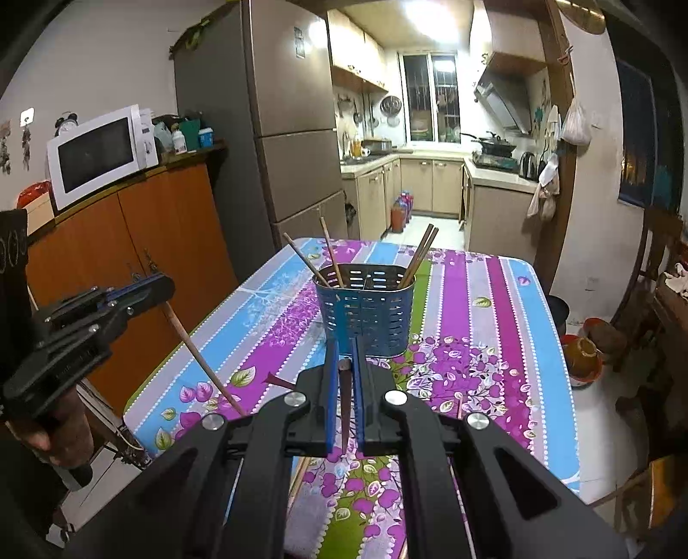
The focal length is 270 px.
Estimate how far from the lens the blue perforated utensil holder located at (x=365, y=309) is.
38.5 centimetres
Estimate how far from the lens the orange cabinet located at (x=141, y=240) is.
69.9 centimetres
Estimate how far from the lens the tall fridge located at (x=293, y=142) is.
97.0 centimetres
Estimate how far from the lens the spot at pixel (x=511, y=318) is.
47.0 centimetres
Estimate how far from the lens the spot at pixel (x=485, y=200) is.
145.8 centimetres
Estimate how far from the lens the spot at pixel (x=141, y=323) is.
73.2 centimetres
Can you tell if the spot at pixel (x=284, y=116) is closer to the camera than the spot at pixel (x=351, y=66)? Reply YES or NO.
YES
